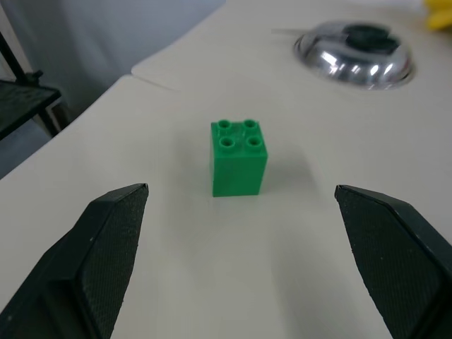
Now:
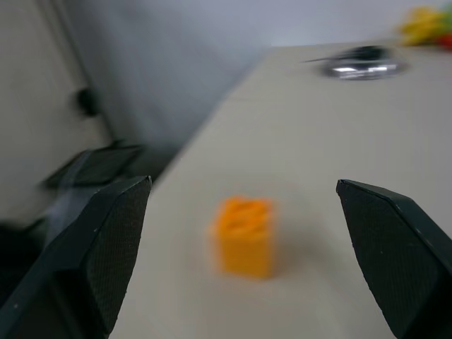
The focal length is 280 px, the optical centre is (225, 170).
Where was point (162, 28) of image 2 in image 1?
out of view
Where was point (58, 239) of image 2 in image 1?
on the gripper
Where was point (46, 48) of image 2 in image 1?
out of view
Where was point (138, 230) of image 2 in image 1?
on the gripper
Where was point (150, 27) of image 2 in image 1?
out of view
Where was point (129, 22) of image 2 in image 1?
out of view
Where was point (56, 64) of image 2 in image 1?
out of view
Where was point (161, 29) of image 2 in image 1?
out of view
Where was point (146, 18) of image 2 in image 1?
out of view
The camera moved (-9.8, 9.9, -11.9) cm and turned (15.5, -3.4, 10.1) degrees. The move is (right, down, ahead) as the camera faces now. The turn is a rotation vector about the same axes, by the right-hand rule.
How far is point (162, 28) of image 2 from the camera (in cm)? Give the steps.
Same point in image 1: out of view, so can't triangulate
Estimated depth ≈ 83.7 cm
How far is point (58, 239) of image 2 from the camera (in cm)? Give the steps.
Same point in image 1: it moves with the camera, so can't triangulate
Estimated depth ≈ 6.0 cm
